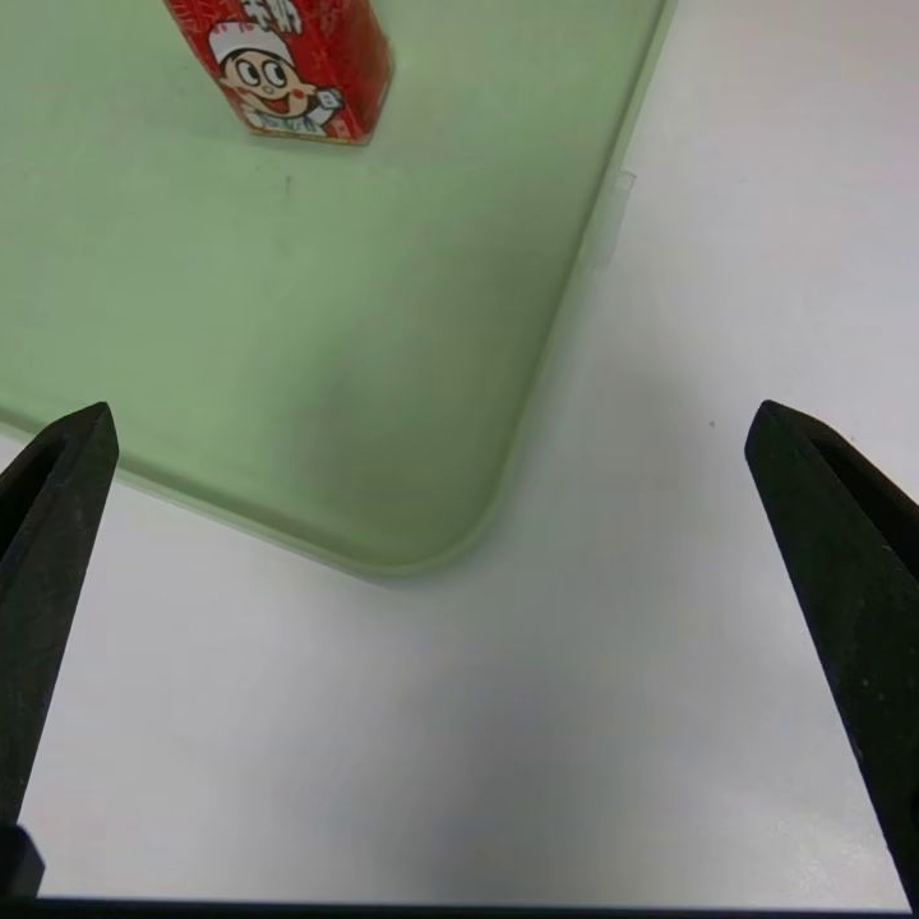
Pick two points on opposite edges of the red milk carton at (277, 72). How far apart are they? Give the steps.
Real size: about 6.0 cm
Edges: (209, 72), (391, 72)
Size in the image = 391 - 209 = 182 px
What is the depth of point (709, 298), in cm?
24.0
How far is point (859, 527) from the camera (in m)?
0.09
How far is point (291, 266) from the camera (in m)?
0.28
